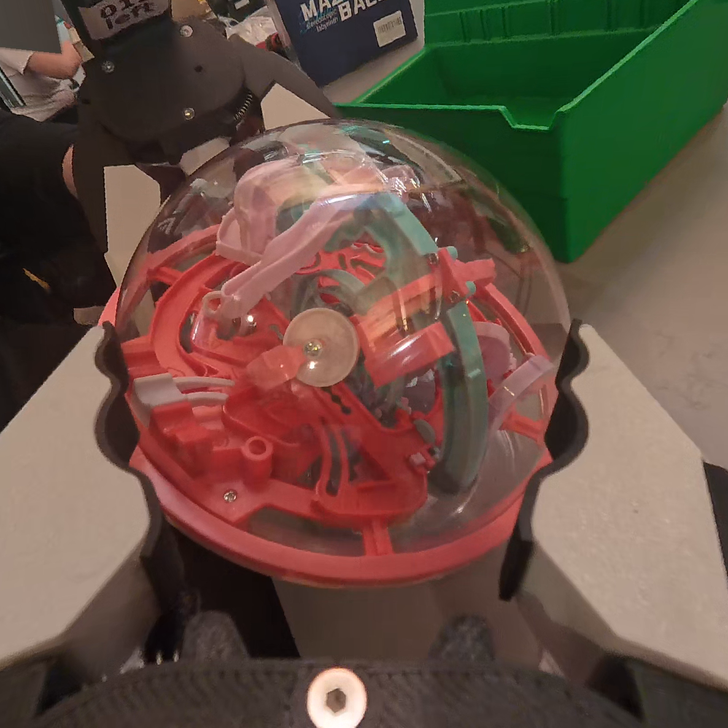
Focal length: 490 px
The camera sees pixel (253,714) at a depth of 48 millimeters.
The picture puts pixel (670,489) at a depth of 81 millimeters.
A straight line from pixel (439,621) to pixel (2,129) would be 449 millimeters long.
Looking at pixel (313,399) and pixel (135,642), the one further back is pixel (313,399).
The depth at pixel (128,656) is 68 millimeters.
